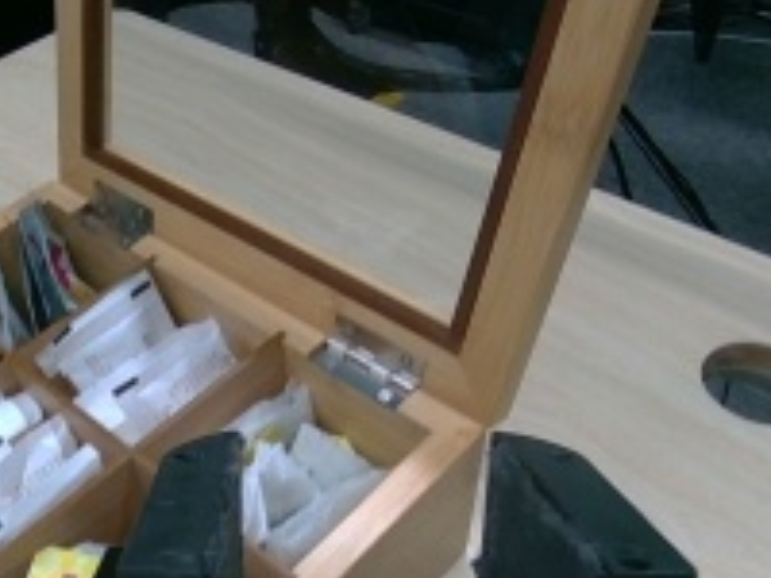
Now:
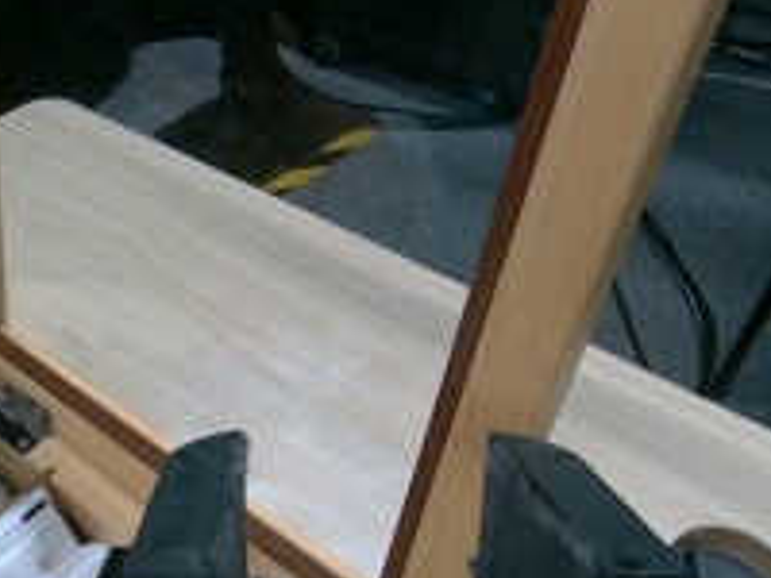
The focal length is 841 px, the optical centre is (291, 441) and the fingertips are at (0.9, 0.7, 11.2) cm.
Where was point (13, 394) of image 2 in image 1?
[116, 202]
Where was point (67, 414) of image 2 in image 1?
[168, 209]
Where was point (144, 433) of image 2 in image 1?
[240, 217]
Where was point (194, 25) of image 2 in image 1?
out of view
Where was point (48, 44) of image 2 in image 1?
out of view
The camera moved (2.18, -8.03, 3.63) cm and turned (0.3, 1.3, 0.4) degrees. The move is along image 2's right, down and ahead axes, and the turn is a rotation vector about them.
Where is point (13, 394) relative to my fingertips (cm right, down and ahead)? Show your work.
Same point in image 1: (116, 202)
Lens distortion: small
With the camera's turn undone = (116, 202) rotated by (-0.3, -1.3, -0.4) degrees = (95, 207)
Parallax in y = 207 - 394 = -187 px
Pixels from centre = 207 - 441 = -234 px
Depth = (focal length * move down - pixels from centre * move ahead) / parallax = (841 * (-8.03) - (-234) * 3.63) / (-187) = (-6753.23 - (-849.42)) / (-187) = -5903.81 / (-187) = 31.6 cm
Right of the camera = (x - centre x) * depth / focal length = (13 - 291) * 31.6 / 841 = -10.4 cm
Down from the camera = (y - centre y) * depth / focal length = (394 - 441) * 31.6 / 841 = -1.8 cm
Offset = (right, down, depth) - fingertips = (-10.4, -1.8, 31.6) - (0.9, 0.7, 11.2) = (-11.3, -2.5, 20.4) cm
Between the fingers? no
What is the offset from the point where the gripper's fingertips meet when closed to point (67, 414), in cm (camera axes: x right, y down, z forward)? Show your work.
Same point in image 1: (168, 209)
Lens distortion: small
With the camera's turn undone = (168, 209) rotated by (-0.3, -1.3, -0.4) degrees = (147, 214)
Parallax in y = 214 - 414 = -200 px
Pixels from centre = 214 - 441 = -227 px
Depth = (focal length * move down - pixels from centre * move ahead) / parallax = (841 * (-8.03) - (-227) * 3.63) / (-200) = (-6753.23 - (-824.01)) / (-200) = -5929.22 / (-200) = 29.6 cm
Right of the camera = (x - centre x) * depth / focal length = (67 - 291) * 29.6 / 841 = -7.9 cm
Down from the camera = (y - centre y) * depth / focal length = (414 - 441) * 29.6 / 841 = -1.0 cm
Offset = (right, down, depth) - fingertips = (-7.9, -1.0, 29.6) - (0.9, 0.7, 11.2) = (-8.8, -1.7, 18.4) cm
Between the fingers? no
